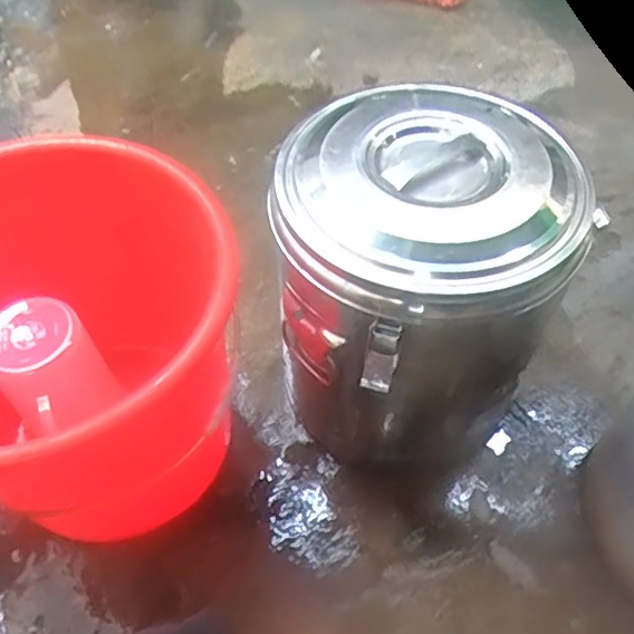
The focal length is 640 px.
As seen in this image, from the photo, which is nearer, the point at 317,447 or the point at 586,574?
the point at 586,574

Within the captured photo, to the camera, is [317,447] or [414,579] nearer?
[414,579]

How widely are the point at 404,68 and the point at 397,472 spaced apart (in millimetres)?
900

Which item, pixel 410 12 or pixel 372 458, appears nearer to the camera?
pixel 372 458

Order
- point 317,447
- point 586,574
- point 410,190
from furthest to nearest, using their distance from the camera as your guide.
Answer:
point 317,447, point 586,574, point 410,190

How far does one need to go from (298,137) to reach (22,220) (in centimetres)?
35.7

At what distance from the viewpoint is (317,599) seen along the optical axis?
774 millimetres

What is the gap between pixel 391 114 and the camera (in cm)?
67.7

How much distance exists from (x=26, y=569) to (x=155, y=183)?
507 mm

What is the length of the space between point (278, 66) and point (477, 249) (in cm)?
89.8

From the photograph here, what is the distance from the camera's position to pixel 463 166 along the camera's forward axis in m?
0.658

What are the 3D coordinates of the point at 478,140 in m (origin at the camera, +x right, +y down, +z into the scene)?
(0.166, -0.182, 0.663)

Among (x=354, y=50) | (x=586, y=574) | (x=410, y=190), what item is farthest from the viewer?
(x=354, y=50)

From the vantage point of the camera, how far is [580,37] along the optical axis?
1434 millimetres

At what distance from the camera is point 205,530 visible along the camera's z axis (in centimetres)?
82.9

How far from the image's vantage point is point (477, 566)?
786mm

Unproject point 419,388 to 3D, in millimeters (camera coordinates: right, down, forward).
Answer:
(127, 90, 801)

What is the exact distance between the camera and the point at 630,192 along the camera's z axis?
1.201 meters

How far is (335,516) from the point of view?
82.8 cm

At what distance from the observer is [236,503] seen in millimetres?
841

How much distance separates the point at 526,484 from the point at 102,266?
0.655 m

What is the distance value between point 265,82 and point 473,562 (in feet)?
3.265

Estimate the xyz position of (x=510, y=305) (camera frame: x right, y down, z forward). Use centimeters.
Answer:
(18.1, -1.1, 60.0)
